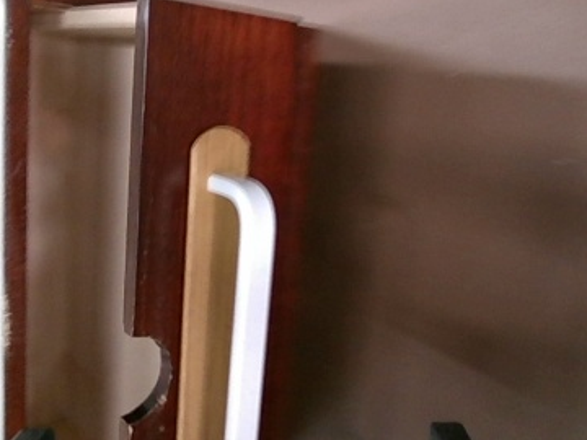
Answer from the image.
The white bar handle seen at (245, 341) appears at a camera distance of 0.259 m.
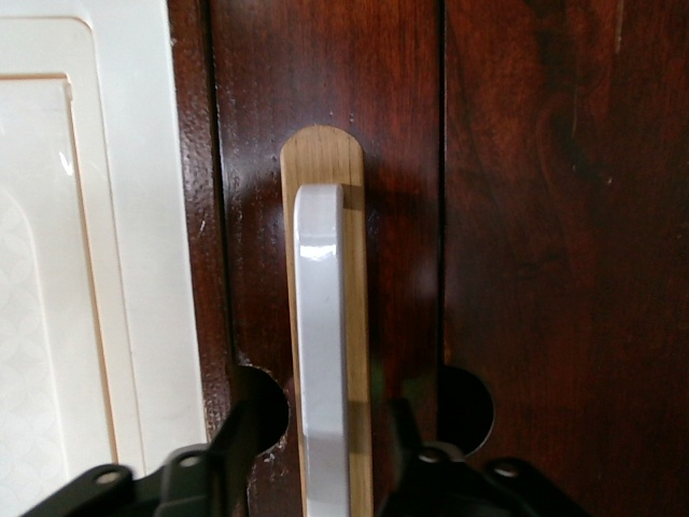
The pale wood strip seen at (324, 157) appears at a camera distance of 0.140 m.
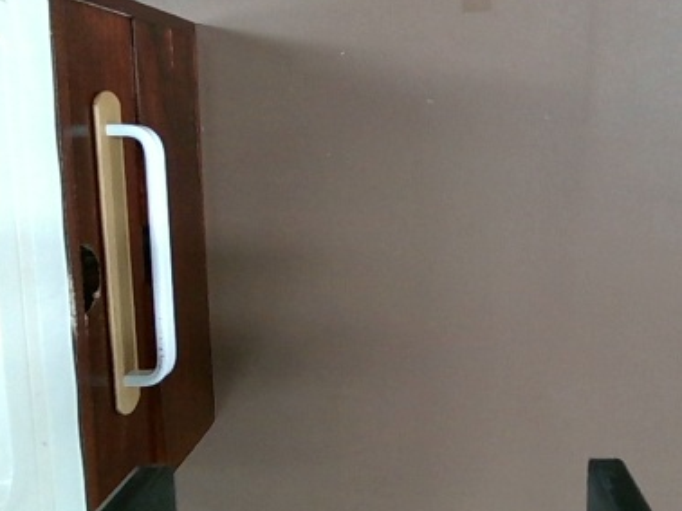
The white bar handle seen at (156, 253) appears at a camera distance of 0.464 m.
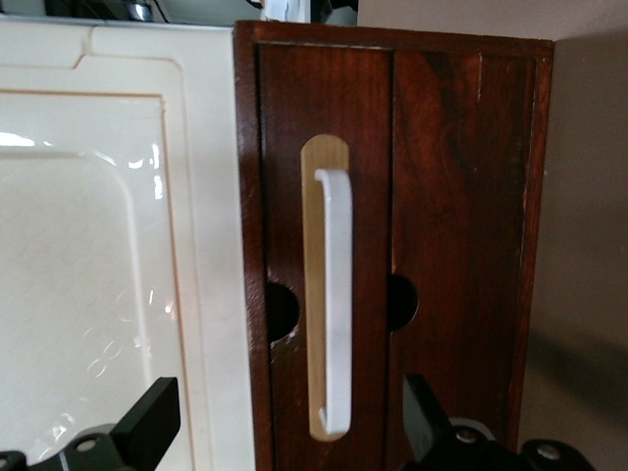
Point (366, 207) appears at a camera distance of 0.236 m.
